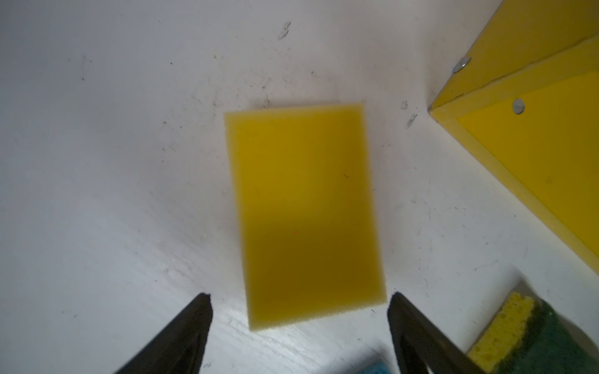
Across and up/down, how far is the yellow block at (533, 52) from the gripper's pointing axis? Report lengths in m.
It's 0.100 m right and 0.094 m up in the gripper's frame.
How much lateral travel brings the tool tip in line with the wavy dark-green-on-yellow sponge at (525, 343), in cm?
Roughly 14.1 cm right.
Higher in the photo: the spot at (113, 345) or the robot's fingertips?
The robot's fingertips are higher in the photo.
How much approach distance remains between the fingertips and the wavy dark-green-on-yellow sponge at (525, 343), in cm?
Close to 1.2 cm.
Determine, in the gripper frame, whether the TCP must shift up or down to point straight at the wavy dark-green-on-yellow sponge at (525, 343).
Move the gripper down.
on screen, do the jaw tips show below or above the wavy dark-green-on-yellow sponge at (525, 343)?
In the shot, the jaw tips are above the wavy dark-green-on-yellow sponge at (525, 343).
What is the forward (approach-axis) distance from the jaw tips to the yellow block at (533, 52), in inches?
That'd be 1.6 in.
